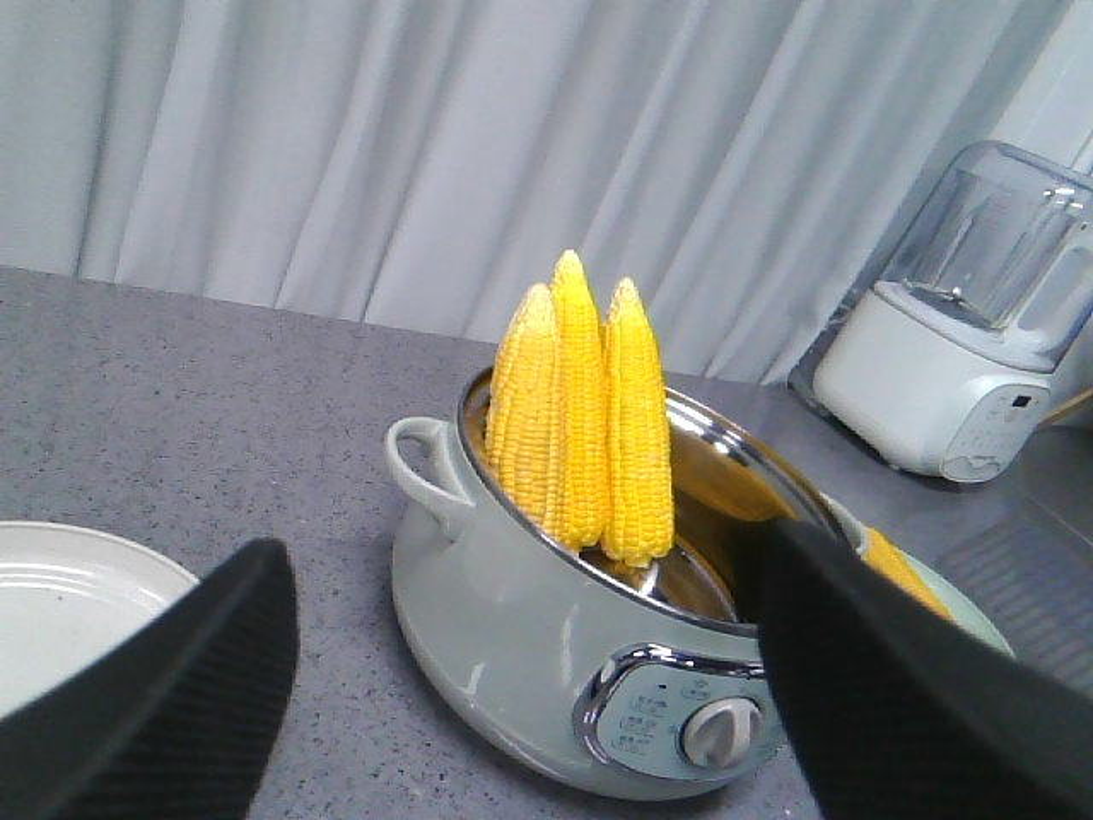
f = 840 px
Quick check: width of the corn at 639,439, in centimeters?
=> ~3.7 cm.
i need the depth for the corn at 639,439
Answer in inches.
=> ~20.0 in.
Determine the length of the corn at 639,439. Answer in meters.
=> ~0.176 m.
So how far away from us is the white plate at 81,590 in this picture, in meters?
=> ~0.415 m.
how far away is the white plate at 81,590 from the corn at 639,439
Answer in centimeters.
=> ~30.8 cm.
